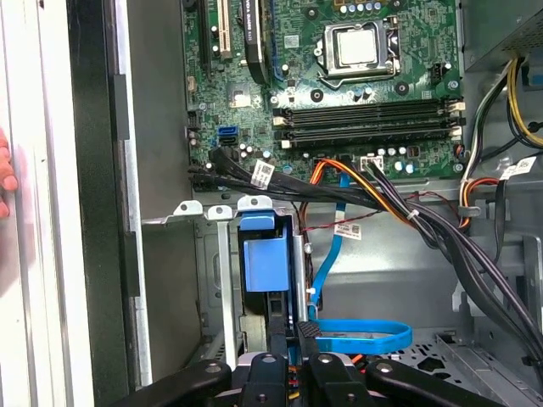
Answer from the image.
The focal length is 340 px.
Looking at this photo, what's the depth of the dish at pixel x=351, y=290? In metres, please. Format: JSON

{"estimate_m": null}

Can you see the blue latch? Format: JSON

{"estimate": true}

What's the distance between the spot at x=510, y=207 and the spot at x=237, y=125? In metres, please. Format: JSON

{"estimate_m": 0.224}

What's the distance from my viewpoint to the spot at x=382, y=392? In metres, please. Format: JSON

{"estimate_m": 0.101}

